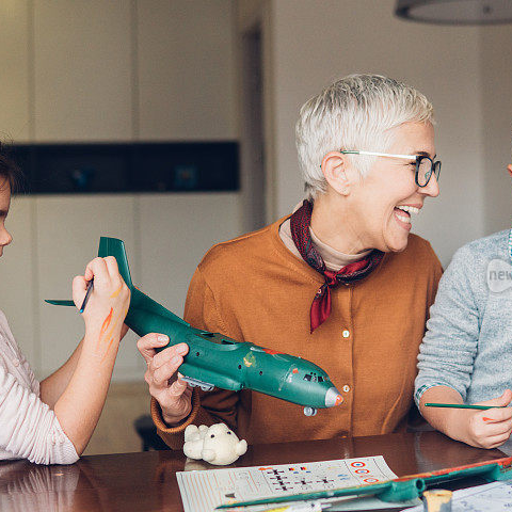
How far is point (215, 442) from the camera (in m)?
1.289
